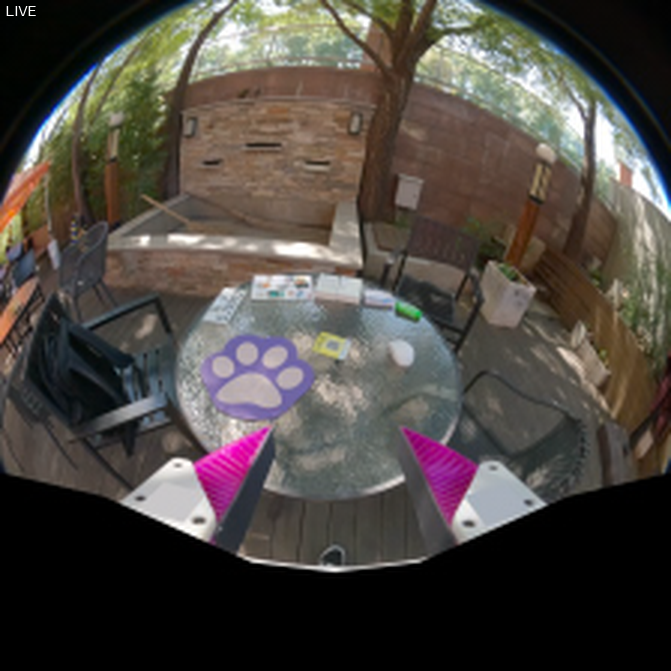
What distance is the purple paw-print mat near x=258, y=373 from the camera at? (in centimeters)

The range from the camera to the purple paw-print mat near x=258, y=373 is 60.2 centimetres.

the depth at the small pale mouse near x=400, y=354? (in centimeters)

The small pale mouse near x=400, y=354 lies at roughly 68.0 centimetres from the camera.

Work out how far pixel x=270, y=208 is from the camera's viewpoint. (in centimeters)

Measured from the camera, pixel x=270, y=208 is 316.2 centimetres away.

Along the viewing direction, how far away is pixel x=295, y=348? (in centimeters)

Pixel x=295, y=348 has a depth from the camera of 68.1 centimetres.

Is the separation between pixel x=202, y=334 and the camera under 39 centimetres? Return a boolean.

false

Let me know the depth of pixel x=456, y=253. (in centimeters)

From where the picture was taken, pixel x=456, y=253 is about 157.6 centimetres away.

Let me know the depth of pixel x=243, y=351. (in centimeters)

The camera sees pixel x=243, y=351 at a depth of 64.2 centimetres.

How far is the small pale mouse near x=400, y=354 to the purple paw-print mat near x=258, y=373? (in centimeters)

A string stretched from the small pale mouse near x=400, y=354 to the purple paw-print mat near x=258, y=373 would measure 36.3 centimetres.

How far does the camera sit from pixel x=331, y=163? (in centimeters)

Pixel x=331, y=163 has a depth from the camera of 276.0 centimetres.

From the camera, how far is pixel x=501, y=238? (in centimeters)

Pixel x=501, y=238 sits 334.9 centimetres from the camera.

